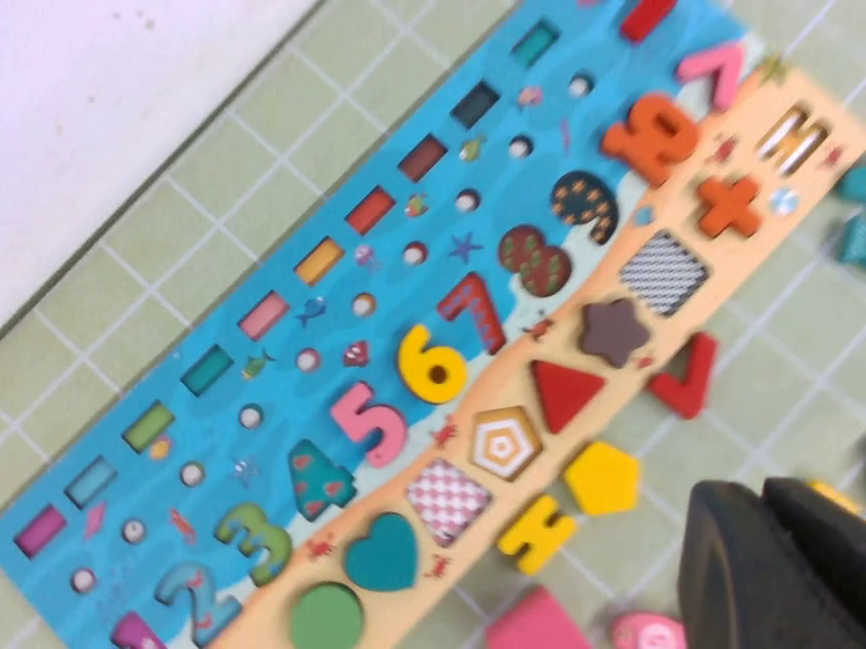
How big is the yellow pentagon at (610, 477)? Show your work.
Real size ≈ 3.7 cm
Opposite edges: (562, 477), (639, 477)
Apparent size = 639 − 562 = 77 px
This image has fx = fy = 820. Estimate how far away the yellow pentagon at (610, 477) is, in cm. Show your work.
Distance = focal length × real size ÷ apparent size = 820 × 3.7 ÷ 77 = 39.4 cm
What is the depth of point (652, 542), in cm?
40.6
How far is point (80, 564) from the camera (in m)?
0.414
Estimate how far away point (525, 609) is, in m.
0.375
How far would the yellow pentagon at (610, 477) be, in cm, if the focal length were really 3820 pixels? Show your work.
Distance = focal length × real size ÷ apparent size = 3820 × 3.7 ÷ 77 = 183.6 cm
